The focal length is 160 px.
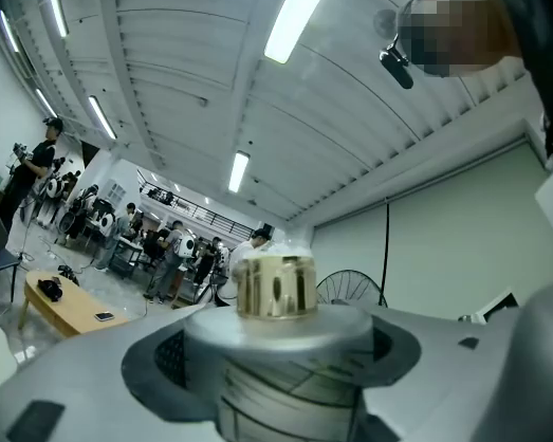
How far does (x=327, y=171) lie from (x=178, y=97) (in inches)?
95.61

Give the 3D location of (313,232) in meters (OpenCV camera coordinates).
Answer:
(0.803, 0.242, 3.401)

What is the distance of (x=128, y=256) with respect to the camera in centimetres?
283.8

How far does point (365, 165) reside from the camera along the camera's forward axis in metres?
1.922

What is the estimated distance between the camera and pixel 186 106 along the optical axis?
5.923 ft

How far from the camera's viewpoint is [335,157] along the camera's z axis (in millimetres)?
1987

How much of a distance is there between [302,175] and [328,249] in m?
1.351

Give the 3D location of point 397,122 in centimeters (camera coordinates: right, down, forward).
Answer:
(123.6, -101.5, 125.3)

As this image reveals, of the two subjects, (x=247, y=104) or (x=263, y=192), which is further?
(x=263, y=192)

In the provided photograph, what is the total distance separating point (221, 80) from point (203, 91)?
32.7cm

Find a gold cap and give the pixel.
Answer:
[276,286]

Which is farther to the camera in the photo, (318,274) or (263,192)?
(263,192)

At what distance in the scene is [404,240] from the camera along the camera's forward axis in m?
1.462

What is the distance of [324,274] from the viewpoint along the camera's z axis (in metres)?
2.518

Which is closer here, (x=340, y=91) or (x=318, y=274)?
(x=340, y=91)

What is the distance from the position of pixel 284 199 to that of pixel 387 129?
235.0cm

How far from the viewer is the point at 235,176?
2497mm

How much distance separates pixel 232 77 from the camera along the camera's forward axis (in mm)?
1346
